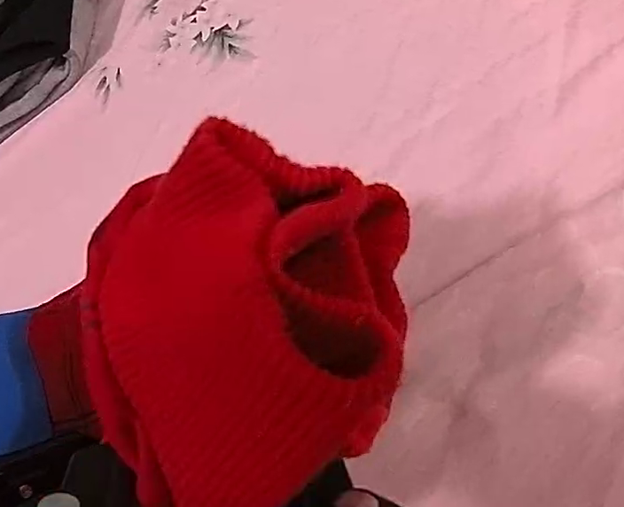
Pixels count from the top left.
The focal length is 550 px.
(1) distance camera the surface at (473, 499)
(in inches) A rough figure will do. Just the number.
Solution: 6
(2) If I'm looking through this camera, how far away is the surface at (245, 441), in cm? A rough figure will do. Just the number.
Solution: 8
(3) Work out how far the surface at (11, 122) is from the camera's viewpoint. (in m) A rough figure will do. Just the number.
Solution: 0.42
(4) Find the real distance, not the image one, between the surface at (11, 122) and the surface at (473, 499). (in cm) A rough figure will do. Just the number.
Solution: 45
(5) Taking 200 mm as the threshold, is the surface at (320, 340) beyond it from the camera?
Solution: no
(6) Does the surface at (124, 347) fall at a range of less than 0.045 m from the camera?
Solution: no
